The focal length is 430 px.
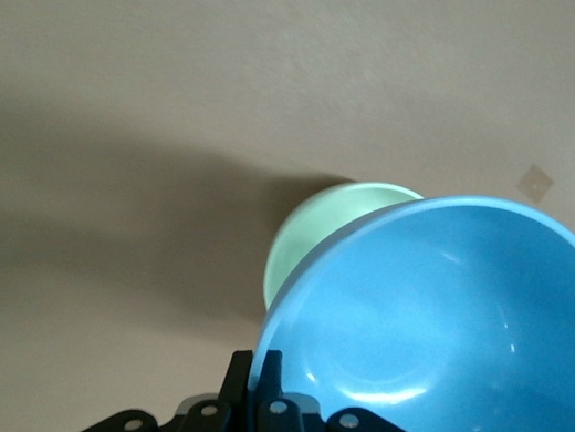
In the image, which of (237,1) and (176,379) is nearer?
(237,1)

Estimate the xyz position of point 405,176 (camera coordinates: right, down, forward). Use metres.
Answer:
(0.087, -0.029, 0.317)

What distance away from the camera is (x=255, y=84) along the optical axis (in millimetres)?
276

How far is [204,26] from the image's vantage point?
260 millimetres

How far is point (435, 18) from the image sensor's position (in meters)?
0.29

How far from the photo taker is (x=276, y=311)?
0.14 metres

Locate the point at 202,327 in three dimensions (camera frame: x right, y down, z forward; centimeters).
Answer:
(-6.3, 8.3, 32.0)

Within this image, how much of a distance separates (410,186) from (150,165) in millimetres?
186

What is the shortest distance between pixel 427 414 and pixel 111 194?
224 mm

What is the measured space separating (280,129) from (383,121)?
0.07 m

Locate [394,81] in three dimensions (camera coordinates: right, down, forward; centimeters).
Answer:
(7.3, -9.2, 29.4)

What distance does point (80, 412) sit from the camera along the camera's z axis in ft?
1.06

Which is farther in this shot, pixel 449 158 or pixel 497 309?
pixel 449 158

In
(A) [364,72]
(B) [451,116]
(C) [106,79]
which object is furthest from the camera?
(B) [451,116]

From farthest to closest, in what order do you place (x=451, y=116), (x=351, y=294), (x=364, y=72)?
(x=451, y=116) → (x=364, y=72) → (x=351, y=294)

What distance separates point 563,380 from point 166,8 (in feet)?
0.90

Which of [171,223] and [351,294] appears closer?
[351,294]

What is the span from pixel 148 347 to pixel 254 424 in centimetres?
21.7

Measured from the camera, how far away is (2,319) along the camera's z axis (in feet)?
0.95

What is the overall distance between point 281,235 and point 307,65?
0.367 feet

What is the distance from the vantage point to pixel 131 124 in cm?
26.9

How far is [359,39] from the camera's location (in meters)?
0.28

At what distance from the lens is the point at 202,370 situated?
329 mm
